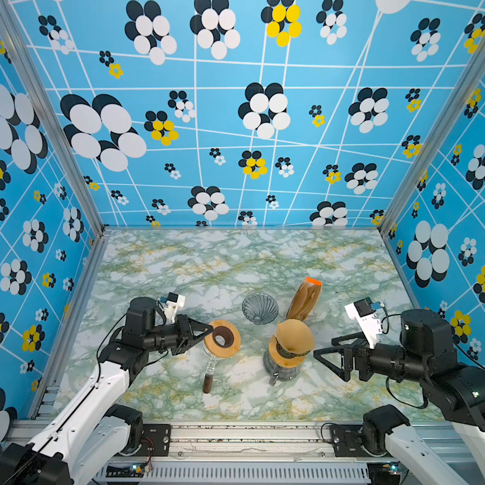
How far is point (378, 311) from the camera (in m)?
0.575
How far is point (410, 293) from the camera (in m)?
1.091
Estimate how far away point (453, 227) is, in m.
0.901
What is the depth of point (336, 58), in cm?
79.9
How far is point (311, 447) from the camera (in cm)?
74.6
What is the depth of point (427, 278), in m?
1.006
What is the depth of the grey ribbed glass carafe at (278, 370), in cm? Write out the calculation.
Opposite edges: (262, 362), (294, 377)
Real size ≈ 9.4 cm
Size in pixels = √((294 − 262)² + (377 − 362)²) = 35 px
Focal length ≈ 300 px
Distance = focal length × real size ÷ size in pixels = 300 × 9.4 ÷ 35 = 80.6 cm
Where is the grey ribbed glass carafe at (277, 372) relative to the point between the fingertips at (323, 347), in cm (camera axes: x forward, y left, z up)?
14.4, 7.5, -11.0
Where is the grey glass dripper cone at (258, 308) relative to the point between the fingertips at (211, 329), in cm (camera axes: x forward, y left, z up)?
18.3, -14.5, 2.0
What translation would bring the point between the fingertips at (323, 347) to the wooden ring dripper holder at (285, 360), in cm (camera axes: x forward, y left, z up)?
13.5, 5.4, -7.7
